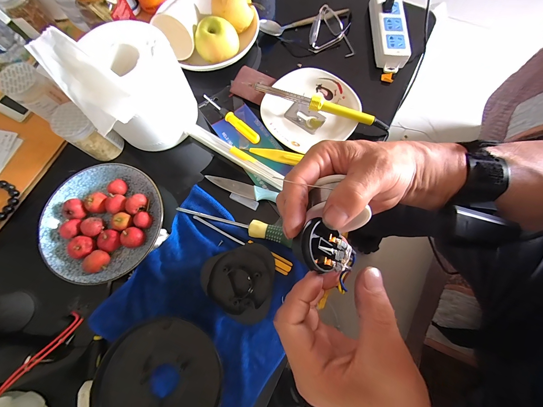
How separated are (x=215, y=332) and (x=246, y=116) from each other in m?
0.354

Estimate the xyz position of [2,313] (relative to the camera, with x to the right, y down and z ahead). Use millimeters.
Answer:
(-443, 181, 392)

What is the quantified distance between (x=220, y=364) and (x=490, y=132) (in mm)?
889

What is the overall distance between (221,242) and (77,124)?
0.267m

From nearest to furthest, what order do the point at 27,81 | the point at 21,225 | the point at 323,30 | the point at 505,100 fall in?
1. the point at 27,81
2. the point at 21,225
3. the point at 323,30
4. the point at 505,100

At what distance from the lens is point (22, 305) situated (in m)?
0.418

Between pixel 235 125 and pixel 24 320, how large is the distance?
50.5 centimetres

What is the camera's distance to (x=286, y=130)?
1.364 ft

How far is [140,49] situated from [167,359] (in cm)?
42.5

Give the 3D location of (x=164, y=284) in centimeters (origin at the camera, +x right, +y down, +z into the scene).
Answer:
(-15.8, 11.9, 35.0)

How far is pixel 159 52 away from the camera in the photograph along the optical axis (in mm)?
329

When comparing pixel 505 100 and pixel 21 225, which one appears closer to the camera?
pixel 21 225

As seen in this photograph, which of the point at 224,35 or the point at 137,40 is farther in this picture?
the point at 224,35

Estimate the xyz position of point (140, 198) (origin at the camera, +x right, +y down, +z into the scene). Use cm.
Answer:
(-19.9, -0.8, 36.0)

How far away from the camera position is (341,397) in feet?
0.495

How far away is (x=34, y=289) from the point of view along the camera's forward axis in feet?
1.420

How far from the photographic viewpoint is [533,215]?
233mm

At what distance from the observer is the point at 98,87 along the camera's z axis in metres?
0.298

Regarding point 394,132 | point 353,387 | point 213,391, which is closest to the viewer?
point 353,387

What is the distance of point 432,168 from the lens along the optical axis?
21.8cm

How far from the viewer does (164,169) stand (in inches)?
19.65

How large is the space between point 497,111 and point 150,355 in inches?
40.52

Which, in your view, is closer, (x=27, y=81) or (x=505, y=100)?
(x=27, y=81)
